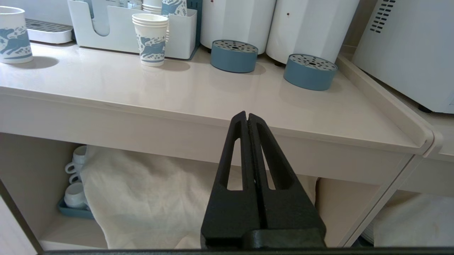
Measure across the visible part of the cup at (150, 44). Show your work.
Physical size: about 10.8 cm
Edges: (150, 14), (150, 66)
Size in the image = 66 - 14 = 52 px
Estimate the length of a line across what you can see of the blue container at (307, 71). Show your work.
Physical size: about 11.2 cm
Edges: (286, 66), (333, 78)
Size in the image = sqrt((333 - 286)^2 + (78 - 66)^2) = 49 px
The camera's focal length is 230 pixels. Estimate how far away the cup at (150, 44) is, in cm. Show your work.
Distance from the camera = focal length * physical size / size in the image = 230 * 10.8 / 52 = 47.8 cm
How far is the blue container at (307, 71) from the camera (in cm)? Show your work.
Distance from the camera = focal length * physical size / size in the image = 230 * 11.2 / 49 = 52.6 cm
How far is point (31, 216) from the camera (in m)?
0.632
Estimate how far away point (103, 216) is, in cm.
66.1
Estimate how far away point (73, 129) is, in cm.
41.8
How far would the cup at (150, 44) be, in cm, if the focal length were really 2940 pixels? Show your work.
Distance from the camera = focal length * physical size / size in the image = 2940 * 10.8 / 52 = 610.6 cm
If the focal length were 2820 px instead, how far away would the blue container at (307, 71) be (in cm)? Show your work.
Distance from the camera = focal length * physical size / size in the image = 2820 * 11.2 / 49 = 644.6 cm
